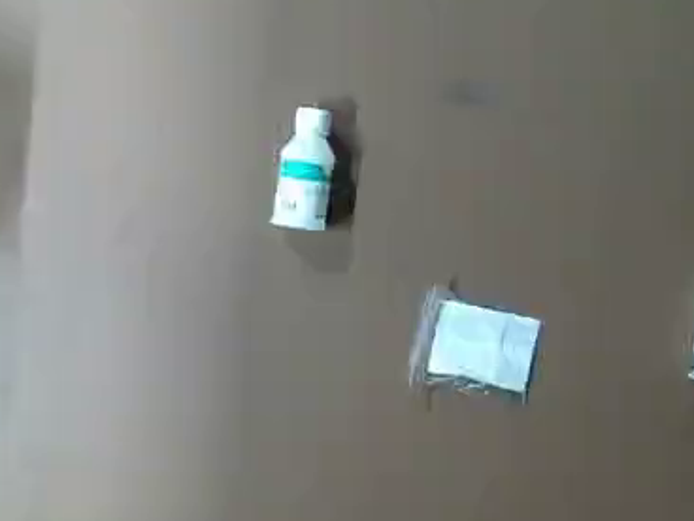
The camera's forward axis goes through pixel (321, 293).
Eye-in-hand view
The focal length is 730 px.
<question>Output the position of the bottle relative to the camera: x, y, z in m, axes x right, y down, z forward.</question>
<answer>(-0.010, -0.109, 0.593)</answer>
